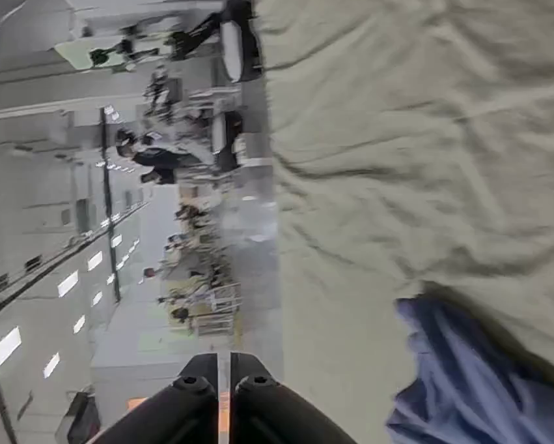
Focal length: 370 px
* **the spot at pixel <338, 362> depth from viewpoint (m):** 0.8
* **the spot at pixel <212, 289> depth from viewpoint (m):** 6.1
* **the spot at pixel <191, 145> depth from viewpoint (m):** 4.1
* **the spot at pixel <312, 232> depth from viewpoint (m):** 0.9
